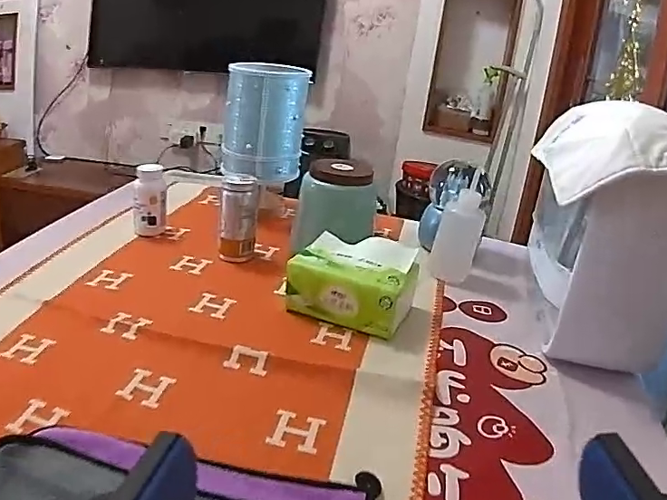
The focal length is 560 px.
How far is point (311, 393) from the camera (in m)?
0.52
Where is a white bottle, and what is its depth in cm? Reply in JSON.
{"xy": [150, 192], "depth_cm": 75.1}
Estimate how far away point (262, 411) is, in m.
0.48
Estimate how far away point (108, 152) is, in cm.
235.7
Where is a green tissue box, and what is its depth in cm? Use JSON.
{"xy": [357, 286], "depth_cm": 60.8}
